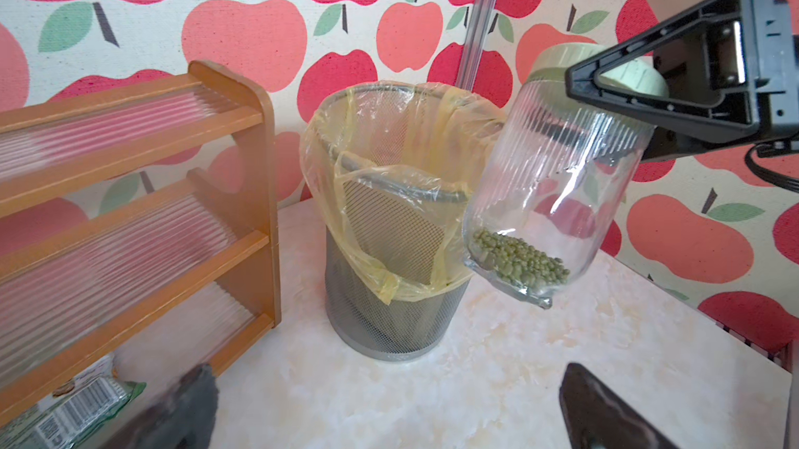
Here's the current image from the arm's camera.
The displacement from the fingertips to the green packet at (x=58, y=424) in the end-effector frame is thirty centimetres left, twenty-four centimetres down and thirteen centimetres forward.
